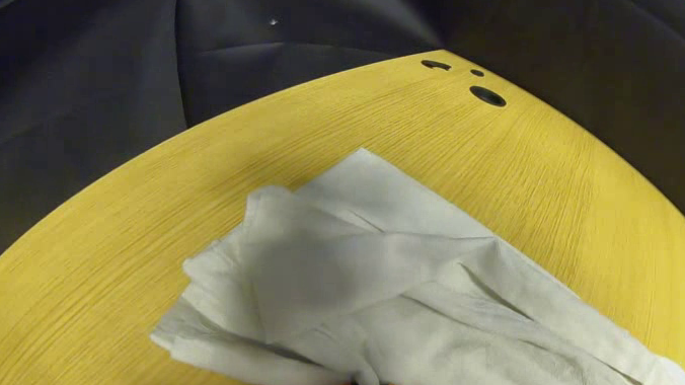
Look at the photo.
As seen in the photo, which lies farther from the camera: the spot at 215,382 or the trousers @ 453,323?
The trousers @ 453,323 is the more distant one.
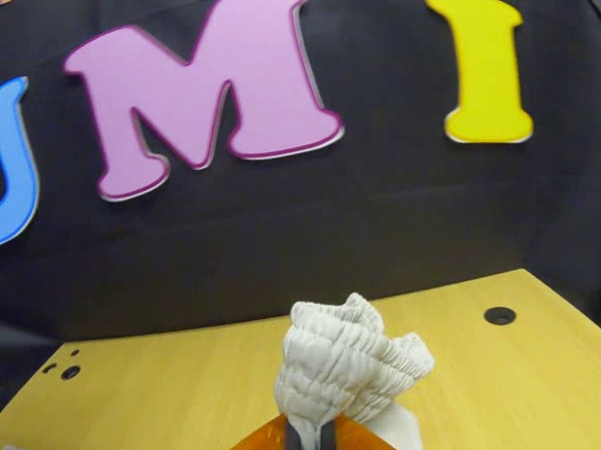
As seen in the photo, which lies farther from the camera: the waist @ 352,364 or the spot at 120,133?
The spot at 120,133 is the more distant one.
